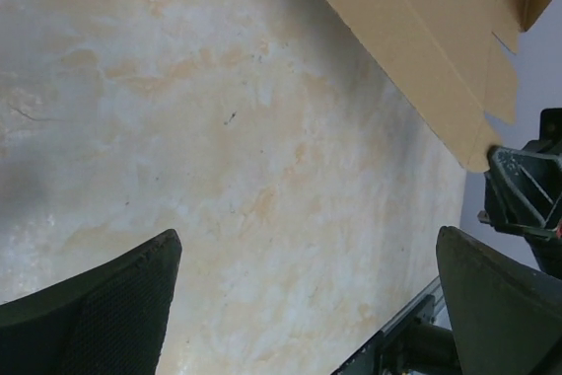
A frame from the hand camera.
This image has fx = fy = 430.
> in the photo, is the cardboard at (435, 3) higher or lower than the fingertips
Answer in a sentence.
In the photo, the cardboard at (435, 3) appears higher than the fingertips.
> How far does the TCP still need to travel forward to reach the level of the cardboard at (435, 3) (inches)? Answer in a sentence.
The forward offset of the cardboard from the gripper's fingertips along the tool axis is 8.1 in.
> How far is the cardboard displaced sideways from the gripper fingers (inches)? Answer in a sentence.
The side offset from the fingertips to the cardboard works out to 3.4 in right.
